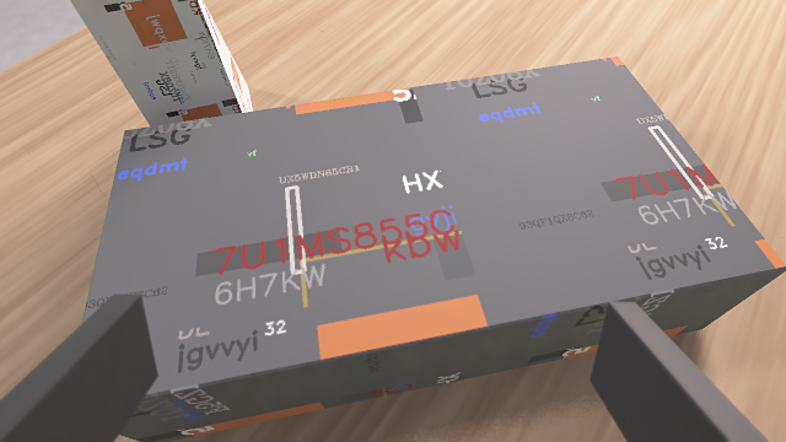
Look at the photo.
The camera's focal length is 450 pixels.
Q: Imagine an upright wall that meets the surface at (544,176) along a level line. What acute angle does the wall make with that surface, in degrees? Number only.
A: 90
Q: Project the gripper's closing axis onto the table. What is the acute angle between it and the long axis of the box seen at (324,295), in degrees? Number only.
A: 11
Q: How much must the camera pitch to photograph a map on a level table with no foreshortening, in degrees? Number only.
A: 35
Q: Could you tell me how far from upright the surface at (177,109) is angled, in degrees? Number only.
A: 0
